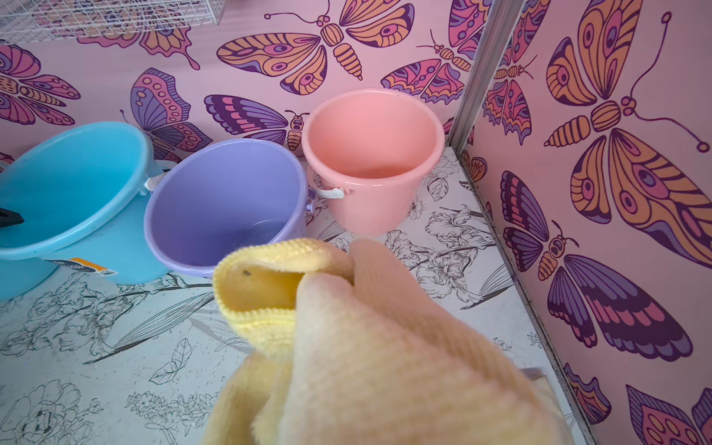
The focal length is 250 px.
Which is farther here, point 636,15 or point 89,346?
point 89,346

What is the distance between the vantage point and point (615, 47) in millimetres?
284

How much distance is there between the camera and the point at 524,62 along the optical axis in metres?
0.419

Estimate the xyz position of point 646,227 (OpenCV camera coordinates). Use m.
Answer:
(0.326, 0.009, 0.274)

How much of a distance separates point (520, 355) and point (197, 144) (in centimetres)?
74.1

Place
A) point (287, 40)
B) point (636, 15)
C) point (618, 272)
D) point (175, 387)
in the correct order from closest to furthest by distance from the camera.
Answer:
1. point (636, 15)
2. point (618, 272)
3. point (175, 387)
4. point (287, 40)

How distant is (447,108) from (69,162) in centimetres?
71.2

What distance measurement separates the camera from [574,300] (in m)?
0.372

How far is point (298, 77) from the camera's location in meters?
0.496

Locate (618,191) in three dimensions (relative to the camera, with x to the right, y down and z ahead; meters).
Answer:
(0.320, -0.031, 0.297)

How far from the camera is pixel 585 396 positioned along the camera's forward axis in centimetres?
37.4

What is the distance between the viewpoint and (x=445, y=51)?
48.8 centimetres

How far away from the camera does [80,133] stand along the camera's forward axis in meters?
0.385

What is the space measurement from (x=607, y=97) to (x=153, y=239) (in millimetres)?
567

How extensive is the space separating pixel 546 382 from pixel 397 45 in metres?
0.563

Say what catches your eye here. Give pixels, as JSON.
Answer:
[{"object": "pale-yellow cloth", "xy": [365, 347]}, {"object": "lavender bucket", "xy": [223, 200]}]

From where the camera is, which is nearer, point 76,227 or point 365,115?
point 76,227

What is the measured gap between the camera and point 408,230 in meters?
0.502
